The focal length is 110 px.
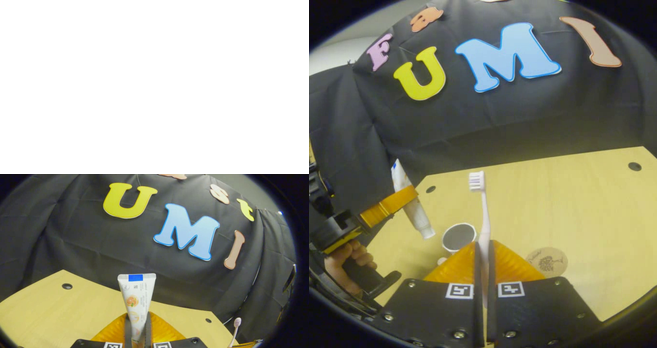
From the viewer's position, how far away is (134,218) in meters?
0.554

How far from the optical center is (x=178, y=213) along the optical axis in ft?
1.869

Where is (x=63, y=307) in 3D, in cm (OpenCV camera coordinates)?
(-33.6, 19.8, 25.3)

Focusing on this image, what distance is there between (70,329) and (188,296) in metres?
0.674

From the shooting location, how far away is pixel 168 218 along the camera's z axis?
1.874 feet

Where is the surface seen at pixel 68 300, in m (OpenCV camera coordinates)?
(-0.355, 0.186, 0.305)

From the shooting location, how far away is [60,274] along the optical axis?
46.5 centimetres

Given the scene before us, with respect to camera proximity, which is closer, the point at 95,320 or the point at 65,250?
the point at 95,320

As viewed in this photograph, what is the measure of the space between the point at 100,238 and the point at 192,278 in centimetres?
62.0

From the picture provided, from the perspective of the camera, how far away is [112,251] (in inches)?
22.47

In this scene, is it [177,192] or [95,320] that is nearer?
[95,320]

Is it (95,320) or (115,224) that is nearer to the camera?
(95,320)

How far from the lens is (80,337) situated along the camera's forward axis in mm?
178

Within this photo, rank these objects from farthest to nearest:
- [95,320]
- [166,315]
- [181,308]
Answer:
[181,308]
[166,315]
[95,320]

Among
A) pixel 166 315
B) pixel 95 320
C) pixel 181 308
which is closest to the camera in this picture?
pixel 95 320

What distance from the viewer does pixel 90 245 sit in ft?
1.813

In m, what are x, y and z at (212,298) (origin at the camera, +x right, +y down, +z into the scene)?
(0.446, 0.298, 0.671)

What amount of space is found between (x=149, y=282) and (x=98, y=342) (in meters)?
0.079

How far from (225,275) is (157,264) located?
525 millimetres

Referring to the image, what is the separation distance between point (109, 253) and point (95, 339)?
1.866 ft

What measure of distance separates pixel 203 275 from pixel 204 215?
0.436 metres

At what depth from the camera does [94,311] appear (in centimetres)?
33.1

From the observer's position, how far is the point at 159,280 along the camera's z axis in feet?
2.021
